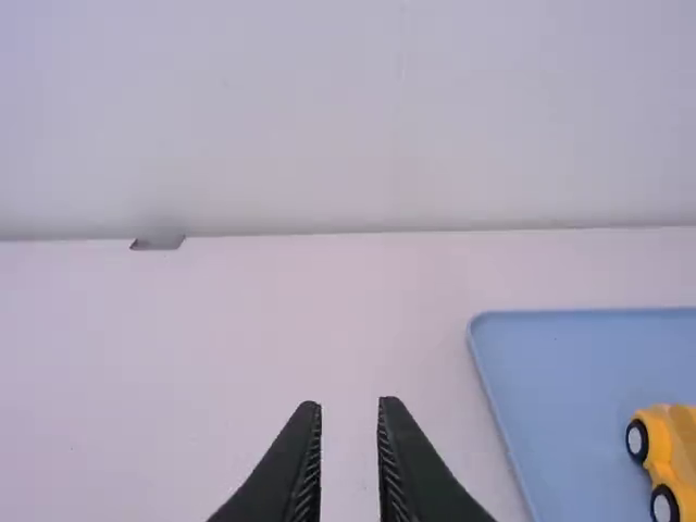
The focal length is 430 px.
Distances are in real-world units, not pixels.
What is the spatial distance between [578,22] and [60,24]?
22.61 inches

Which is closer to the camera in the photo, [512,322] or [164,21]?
[512,322]

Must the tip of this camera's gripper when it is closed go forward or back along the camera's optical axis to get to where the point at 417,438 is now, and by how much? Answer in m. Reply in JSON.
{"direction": "back", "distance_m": 0.023}

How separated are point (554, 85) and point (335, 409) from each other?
451 millimetres

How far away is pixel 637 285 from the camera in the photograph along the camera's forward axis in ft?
1.571

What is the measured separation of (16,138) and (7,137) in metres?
0.011

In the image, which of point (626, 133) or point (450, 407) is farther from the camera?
point (626, 133)

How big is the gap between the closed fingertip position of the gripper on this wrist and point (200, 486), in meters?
0.251

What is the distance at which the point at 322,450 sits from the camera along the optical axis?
313mm

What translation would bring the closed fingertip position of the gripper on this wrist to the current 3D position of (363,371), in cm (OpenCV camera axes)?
(1.2, 5.8, 28.3)

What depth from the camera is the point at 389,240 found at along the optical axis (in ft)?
1.873

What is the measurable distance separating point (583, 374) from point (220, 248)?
435mm

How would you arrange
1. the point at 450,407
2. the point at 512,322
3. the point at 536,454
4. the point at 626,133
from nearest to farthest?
the point at 536,454 → the point at 450,407 → the point at 512,322 → the point at 626,133

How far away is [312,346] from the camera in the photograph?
40.5 centimetres

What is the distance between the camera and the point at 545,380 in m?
0.363

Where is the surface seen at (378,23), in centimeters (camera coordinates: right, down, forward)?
(3.3, -26.9, 47.0)

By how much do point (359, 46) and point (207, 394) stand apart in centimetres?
40.1

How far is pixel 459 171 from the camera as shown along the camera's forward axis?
565mm

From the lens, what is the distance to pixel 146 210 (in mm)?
589

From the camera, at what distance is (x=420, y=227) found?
0.609m

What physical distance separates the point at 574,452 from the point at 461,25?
1.438ft

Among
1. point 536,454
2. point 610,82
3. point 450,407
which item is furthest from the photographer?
point 610,82

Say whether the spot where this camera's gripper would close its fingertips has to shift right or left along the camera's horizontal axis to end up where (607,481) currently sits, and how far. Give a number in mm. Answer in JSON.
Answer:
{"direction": "right", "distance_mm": 175}

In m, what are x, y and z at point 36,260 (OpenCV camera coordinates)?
(-0.398, -0.007, 0.537)

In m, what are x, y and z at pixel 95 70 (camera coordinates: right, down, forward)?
(-0.296, -0.228, 0.491)

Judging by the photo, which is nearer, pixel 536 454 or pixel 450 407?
pixel 536 454

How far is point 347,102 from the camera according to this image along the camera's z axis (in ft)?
1.694
